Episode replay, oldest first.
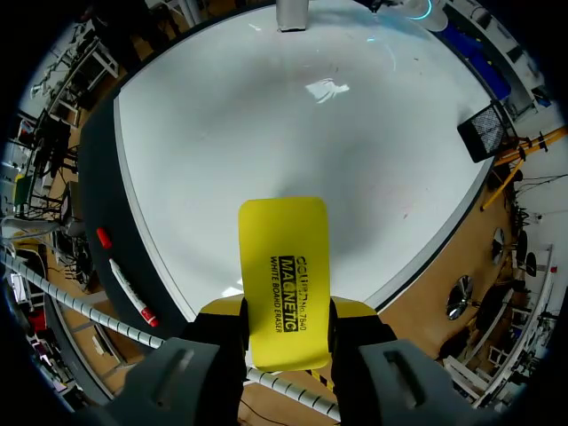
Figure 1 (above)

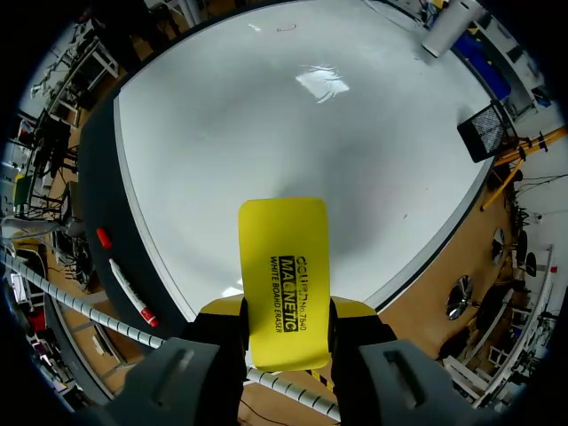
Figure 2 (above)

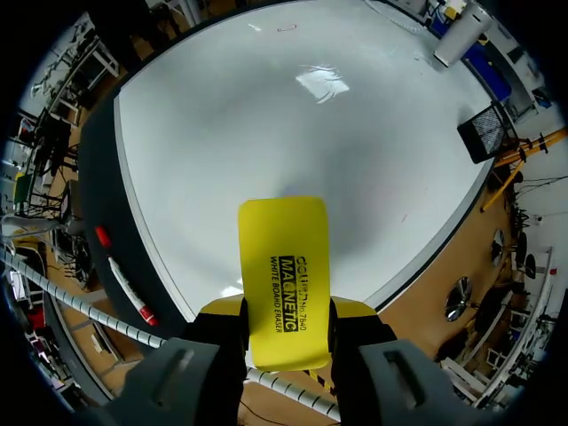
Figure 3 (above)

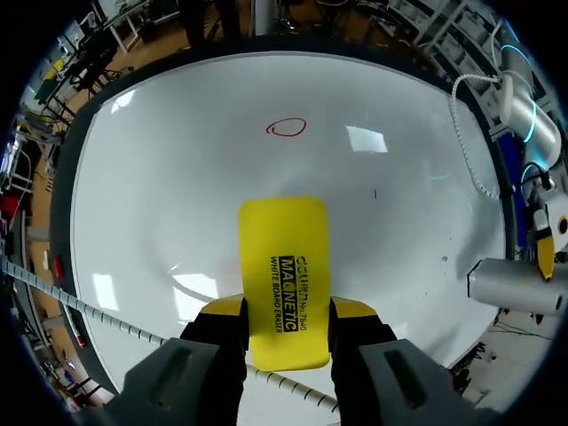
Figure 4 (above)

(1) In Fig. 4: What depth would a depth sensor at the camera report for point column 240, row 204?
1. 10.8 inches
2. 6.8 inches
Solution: 2.
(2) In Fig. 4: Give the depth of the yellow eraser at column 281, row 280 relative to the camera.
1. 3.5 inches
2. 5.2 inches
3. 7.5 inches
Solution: 1.
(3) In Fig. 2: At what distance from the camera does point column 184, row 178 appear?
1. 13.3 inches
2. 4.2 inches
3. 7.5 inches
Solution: 3.
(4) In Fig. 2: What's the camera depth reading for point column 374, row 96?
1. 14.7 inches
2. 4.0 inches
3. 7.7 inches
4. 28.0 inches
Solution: 3.
